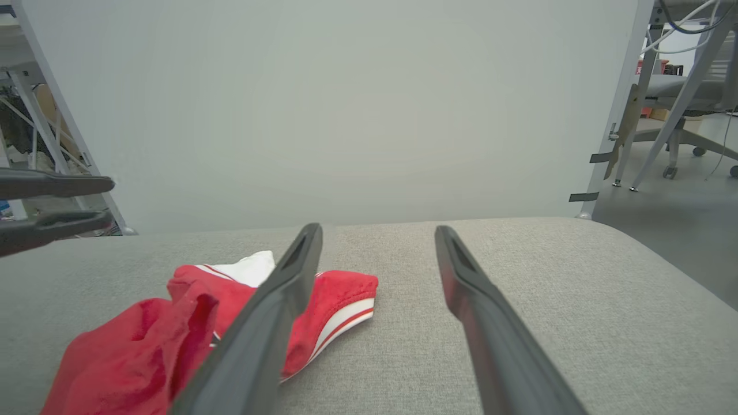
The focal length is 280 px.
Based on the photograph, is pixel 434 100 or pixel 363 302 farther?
pixel 434 100

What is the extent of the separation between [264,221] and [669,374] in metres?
0.719

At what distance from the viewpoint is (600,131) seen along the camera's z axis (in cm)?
56.7

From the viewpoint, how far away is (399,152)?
0.613 m

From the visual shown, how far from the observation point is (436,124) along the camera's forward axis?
1.904ft

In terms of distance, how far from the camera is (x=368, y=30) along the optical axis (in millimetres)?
508

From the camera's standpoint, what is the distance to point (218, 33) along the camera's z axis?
0.524 metres

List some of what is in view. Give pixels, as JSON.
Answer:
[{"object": "garment", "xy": [144, 340]}]

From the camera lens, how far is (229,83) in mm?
566

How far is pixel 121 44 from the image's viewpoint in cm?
54.3

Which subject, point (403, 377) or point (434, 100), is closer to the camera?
point (403, 377)

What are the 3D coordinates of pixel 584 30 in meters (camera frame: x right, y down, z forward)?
(0.390, -0.316, 0.486)

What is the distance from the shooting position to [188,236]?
0.451m

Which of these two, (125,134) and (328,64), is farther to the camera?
(125,134)

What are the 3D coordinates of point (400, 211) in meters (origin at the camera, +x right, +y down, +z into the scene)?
(0.082, 0.012, 0.682)

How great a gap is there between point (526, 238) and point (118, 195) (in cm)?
92.8

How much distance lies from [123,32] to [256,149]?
1.092 feet

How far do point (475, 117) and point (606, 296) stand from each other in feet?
1.316
